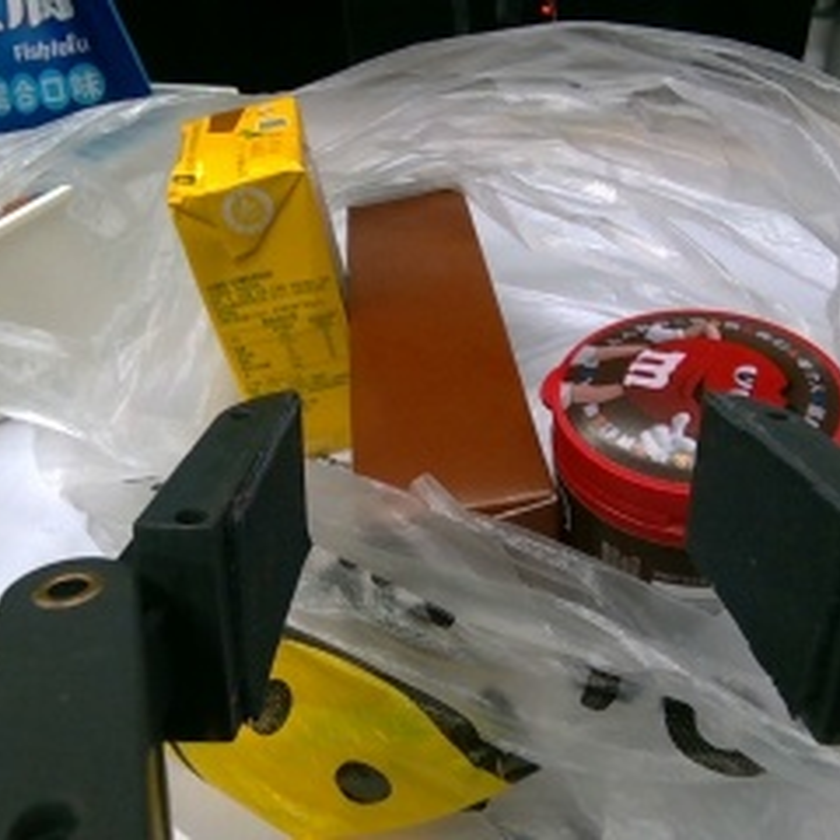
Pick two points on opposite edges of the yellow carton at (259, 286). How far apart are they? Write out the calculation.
Physical size ≈ 4.2 cm
Edges: (205, 301), (337, 266)
Size in pixels = √((337 − 205)² + (301 − 266)²) = 137 px
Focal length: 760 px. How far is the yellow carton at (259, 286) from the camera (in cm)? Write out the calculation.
Distance = focal length × physical size / size in pixels = 760 × 4.2 / 137 = 23.3 cm
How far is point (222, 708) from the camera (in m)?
0.074
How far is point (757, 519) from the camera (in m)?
0.087
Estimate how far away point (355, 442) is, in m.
0.201
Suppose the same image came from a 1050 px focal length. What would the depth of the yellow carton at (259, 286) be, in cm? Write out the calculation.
Distance = focal length × physical size / size in pixels = 1050 × 4.2 / 137 = 32.2 cm
